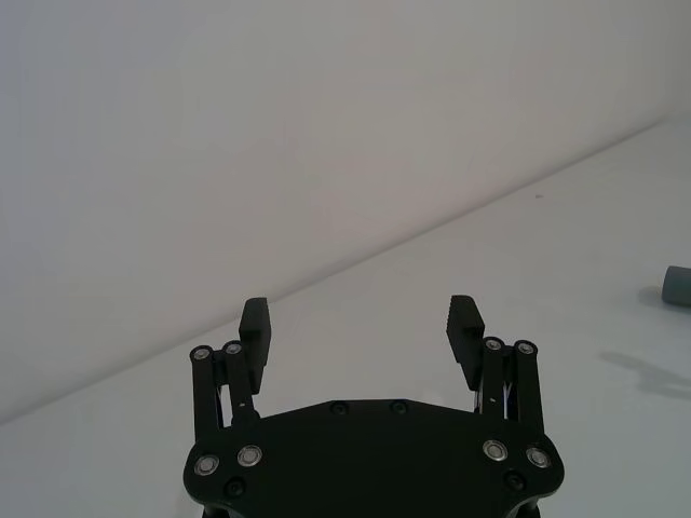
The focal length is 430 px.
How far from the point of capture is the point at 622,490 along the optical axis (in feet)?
0.74

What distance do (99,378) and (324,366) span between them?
0.23m

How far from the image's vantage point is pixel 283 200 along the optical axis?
413 millimetres

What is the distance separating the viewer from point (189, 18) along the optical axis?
1.038ft

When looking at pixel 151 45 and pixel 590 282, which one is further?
pixel 590 282

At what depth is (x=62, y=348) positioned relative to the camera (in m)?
0.38

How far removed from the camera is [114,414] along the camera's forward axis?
373 millimetres

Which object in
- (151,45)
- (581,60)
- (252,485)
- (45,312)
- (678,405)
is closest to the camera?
(252,485)

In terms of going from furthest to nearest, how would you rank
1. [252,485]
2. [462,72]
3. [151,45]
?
[462,72], [151,45], [252,485]

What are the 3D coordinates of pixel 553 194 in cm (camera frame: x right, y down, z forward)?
(27.2, -8.6, 54.9)

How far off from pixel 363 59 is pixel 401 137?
0.294ft

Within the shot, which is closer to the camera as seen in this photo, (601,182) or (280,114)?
(280,114)

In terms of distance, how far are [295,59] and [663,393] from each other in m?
0.37

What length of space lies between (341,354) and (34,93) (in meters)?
0.31

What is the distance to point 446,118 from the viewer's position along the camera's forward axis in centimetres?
46.6

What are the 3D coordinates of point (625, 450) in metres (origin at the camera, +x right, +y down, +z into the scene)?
(0.164, 0.111, 0.245)

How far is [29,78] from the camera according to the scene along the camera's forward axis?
0.29m

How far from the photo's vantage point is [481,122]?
1.626ft

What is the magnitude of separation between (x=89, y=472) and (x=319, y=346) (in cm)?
20.7

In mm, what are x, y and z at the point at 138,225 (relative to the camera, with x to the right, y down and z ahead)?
(-178, -31, 365)

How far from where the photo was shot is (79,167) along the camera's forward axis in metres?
0.33

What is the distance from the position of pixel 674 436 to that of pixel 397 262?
0.30m

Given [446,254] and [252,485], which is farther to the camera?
[446,254]
